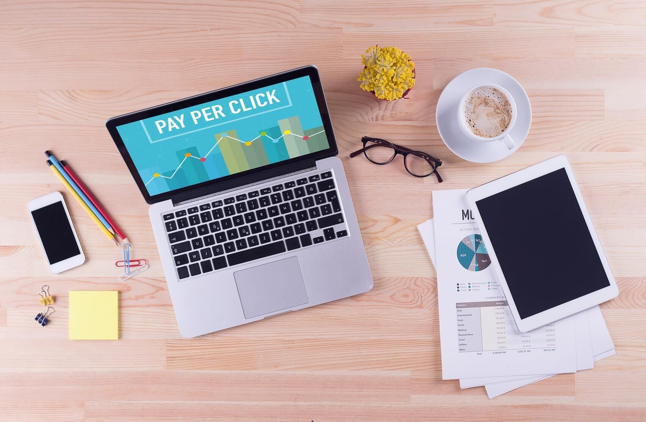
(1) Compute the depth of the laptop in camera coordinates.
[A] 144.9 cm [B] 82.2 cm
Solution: B
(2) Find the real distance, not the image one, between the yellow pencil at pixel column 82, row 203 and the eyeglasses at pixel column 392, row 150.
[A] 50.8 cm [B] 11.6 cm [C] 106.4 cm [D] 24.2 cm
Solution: A
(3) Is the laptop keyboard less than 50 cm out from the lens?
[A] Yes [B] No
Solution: B
